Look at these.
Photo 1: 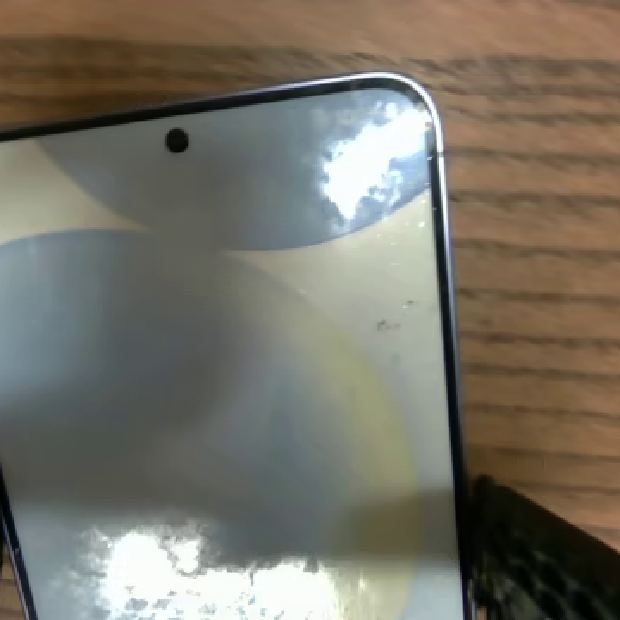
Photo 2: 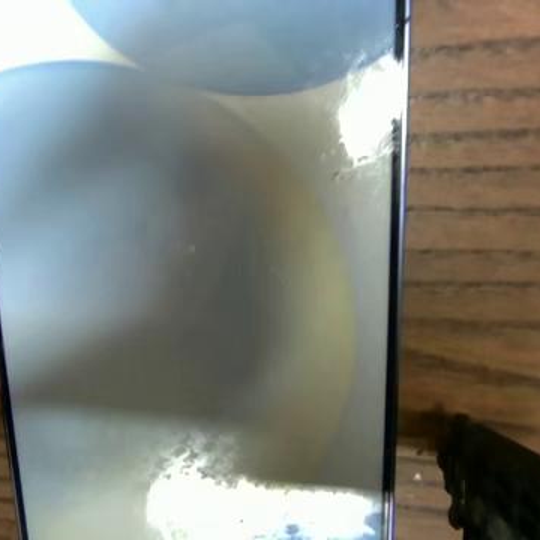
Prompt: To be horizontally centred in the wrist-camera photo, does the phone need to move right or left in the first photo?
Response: Right.

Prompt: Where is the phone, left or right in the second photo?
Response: Left.

